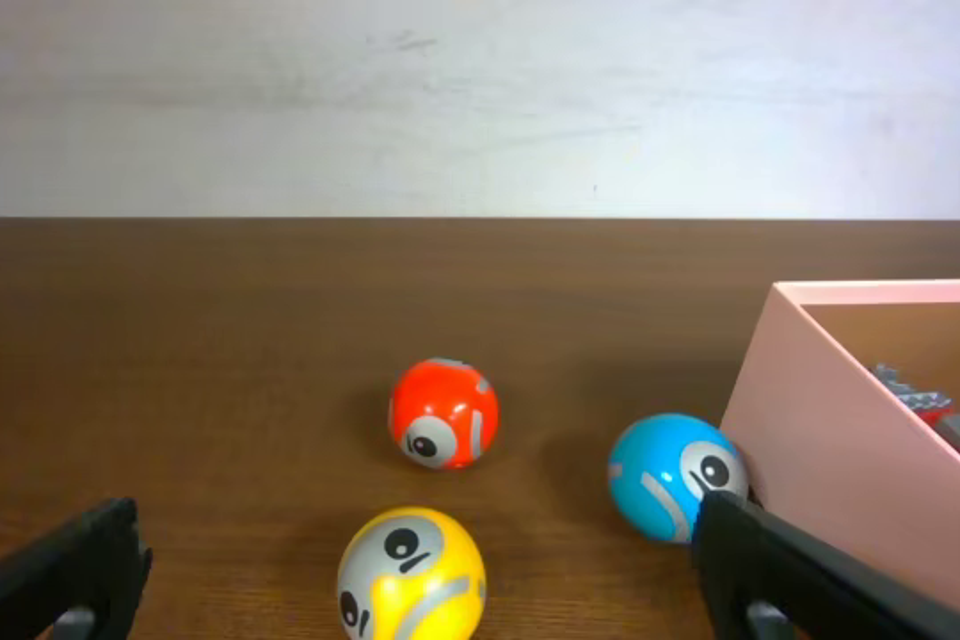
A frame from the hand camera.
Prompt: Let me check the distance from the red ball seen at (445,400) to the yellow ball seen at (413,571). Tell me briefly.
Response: Approximately 10 centimeters.

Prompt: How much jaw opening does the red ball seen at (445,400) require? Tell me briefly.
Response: roughly 6 centimeters

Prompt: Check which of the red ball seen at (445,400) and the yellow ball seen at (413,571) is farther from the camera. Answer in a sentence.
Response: The red ball is the more distant one.

